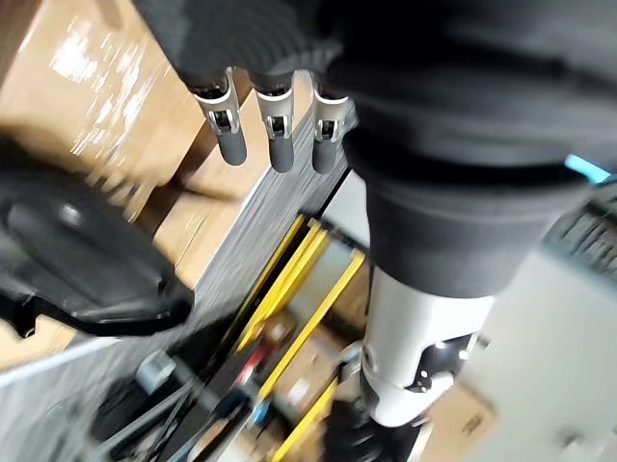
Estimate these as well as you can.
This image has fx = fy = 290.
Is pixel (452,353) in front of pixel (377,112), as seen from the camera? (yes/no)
no
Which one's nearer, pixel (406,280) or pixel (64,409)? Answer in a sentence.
That would be pixel (406,280).
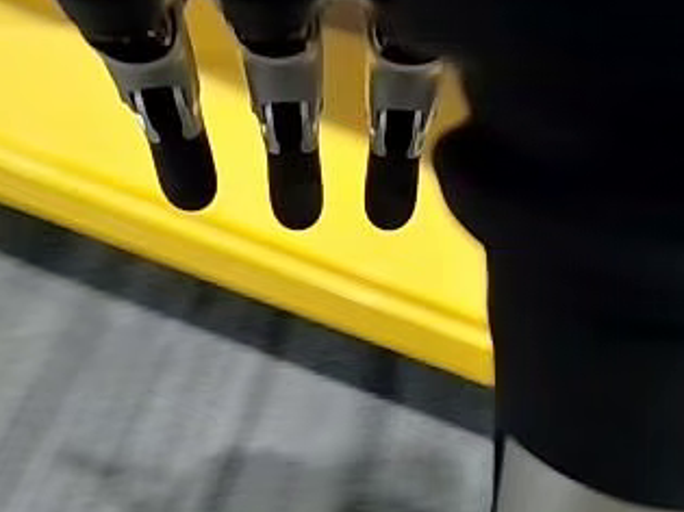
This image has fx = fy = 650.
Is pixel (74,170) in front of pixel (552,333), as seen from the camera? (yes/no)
no
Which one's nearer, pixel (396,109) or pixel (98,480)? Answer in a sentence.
That would be pixel (396,109).
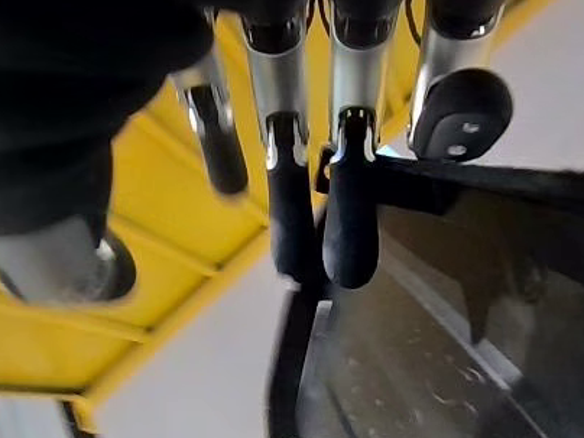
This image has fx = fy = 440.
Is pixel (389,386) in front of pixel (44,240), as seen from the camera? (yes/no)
no
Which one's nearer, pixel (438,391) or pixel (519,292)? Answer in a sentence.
That would be pixel (519,292).
